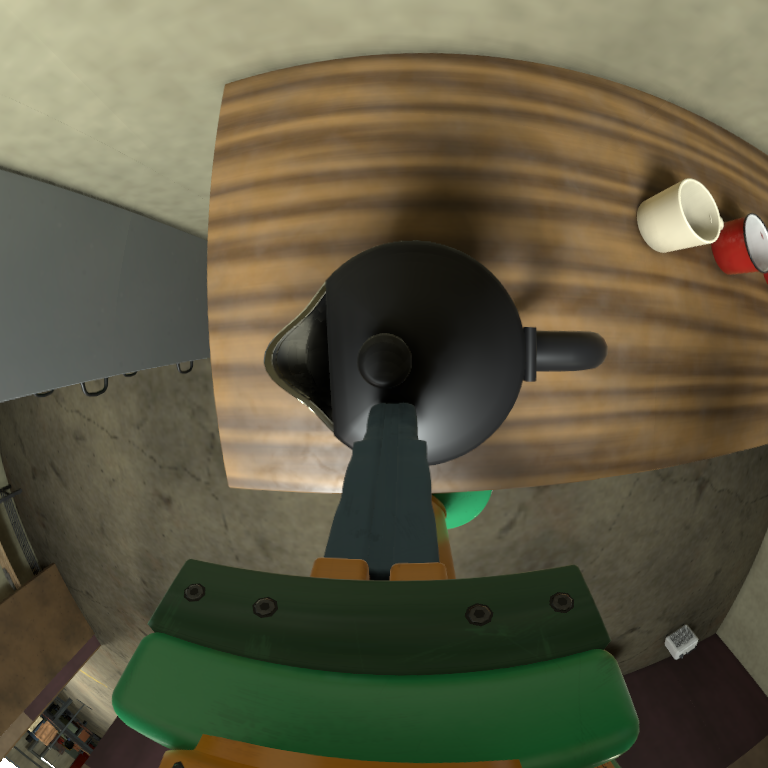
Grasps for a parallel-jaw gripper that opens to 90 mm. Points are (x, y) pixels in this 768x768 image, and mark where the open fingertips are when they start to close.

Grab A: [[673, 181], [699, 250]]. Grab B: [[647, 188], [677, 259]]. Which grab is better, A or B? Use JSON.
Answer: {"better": "A", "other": "slips"}

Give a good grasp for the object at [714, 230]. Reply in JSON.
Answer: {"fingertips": [[670, 182], [698, 250]]}

